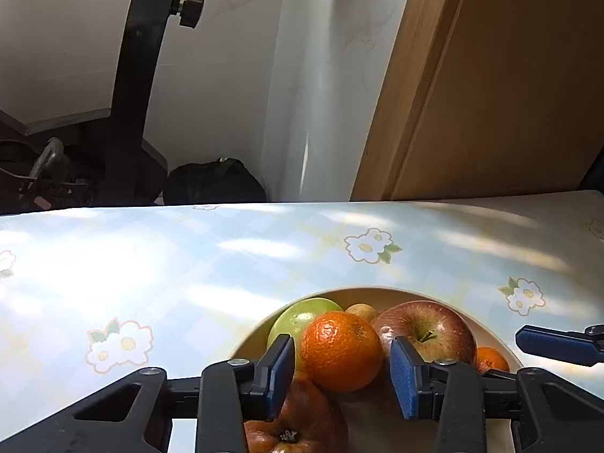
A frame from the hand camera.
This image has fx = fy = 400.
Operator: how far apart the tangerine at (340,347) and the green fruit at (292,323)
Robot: 4.3 cm
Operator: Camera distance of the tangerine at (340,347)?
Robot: 16.6 cm
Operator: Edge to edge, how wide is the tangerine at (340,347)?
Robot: 3.5 cm
